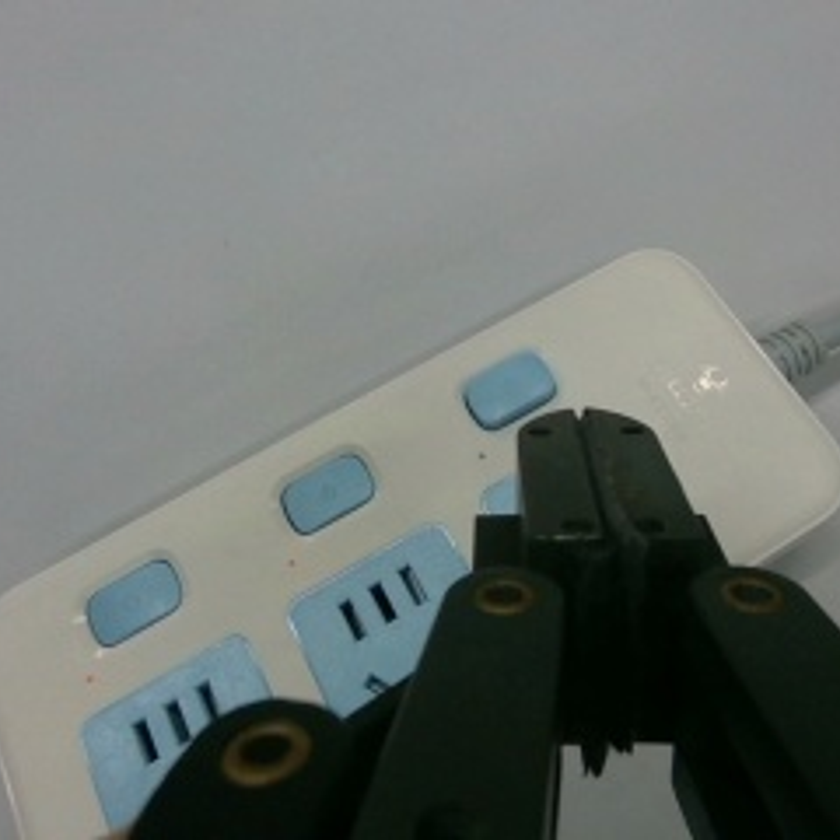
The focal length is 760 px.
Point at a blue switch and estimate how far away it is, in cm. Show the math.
Location: (138, 600)
Edges: (89, 625), (177, 581)
Size in the image = √((177 − 89)² + (625 − 581)²) = 98 px
Physical size ≈ 1.8 cm
Depth = focal length × physical size ÷ size in the image = 760 × 1.8 ÷ 98 = 14.0 cm
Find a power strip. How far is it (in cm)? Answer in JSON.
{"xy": [253, 596], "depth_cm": 14.5}
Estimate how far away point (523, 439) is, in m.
0.113
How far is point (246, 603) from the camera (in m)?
0.145
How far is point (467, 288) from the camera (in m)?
0.202
